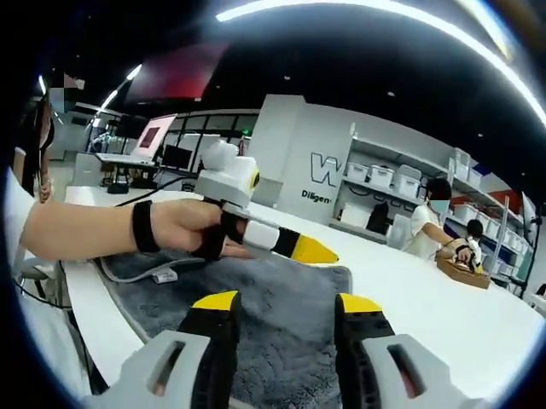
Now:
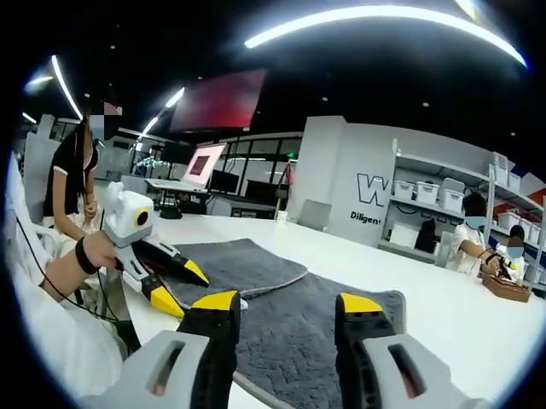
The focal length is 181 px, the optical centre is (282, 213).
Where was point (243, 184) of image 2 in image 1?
[196, 160]
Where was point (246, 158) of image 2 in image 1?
[200, 134]
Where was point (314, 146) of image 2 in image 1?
[270, 124]
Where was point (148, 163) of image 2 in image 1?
[103, 139]
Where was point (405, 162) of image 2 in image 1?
[362, 146]
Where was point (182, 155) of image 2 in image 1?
[137, 129]
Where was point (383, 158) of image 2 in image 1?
[339, 140]
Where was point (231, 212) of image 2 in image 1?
[182, 188]
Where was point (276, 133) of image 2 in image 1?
[233, 109]
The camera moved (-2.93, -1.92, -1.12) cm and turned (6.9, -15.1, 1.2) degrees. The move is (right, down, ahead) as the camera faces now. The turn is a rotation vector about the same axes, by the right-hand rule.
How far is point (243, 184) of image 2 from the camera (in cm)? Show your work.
Same point in image 1: (196, 160)
Lens distortion: too large to triangulate
Estimated depth ≈ 470.9 cm
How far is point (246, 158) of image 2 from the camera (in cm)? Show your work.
Same point in image 1: (200, 134)
Lens distortion: too large to triangulate
Estimated depth ≈ 474.6 cm
